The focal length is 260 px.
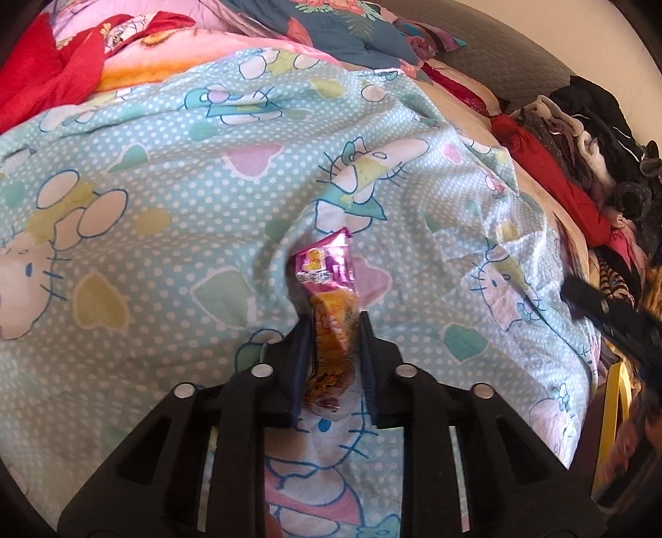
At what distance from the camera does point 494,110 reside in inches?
33.63

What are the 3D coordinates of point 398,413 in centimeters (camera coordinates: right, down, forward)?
(2.0, 4.4, 6.3)

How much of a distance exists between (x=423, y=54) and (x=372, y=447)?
1.239 m

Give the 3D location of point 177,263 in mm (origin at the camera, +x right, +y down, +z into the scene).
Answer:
(-67, 0, 98)

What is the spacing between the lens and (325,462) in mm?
75

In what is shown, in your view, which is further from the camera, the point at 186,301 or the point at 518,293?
the point at 518,293

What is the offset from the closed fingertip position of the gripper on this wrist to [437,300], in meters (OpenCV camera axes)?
(0.061, -0.014, 0.006)

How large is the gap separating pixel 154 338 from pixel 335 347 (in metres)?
0.074

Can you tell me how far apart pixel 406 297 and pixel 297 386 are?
8.0cm

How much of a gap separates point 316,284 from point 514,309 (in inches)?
6.43

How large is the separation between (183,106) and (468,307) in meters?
0.245

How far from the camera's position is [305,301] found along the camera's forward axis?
108mm

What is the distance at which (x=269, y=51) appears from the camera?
19.8 cm

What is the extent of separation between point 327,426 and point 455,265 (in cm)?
12.9

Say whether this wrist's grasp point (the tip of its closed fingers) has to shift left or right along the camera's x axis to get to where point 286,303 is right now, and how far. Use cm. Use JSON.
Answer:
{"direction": "left", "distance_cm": 1.8}

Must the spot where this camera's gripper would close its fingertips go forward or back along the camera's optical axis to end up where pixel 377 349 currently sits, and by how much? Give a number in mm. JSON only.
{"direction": "back", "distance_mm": 40}

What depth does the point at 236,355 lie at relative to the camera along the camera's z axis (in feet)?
0.295

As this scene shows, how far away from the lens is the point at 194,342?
8.6 centimetres

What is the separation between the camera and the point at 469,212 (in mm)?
203

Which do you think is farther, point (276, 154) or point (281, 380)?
point (276, 154)

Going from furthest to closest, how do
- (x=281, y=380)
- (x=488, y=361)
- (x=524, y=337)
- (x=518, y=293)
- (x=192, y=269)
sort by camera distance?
1. (x=518, y=293)
2. (x=524, y=337)
3. (x=488, y=361)
4. (x=192, y=269)
5. (x=281, y=380)

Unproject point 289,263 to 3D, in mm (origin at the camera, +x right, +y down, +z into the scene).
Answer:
(-19, 0, 114)

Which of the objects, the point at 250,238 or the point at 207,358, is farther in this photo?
the point at 250,238

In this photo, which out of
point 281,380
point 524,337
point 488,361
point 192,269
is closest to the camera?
point 281,380

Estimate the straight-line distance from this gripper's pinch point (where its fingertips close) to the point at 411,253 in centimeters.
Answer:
6.7

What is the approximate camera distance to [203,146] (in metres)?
0.141

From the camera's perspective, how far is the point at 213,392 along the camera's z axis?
0.070 meters
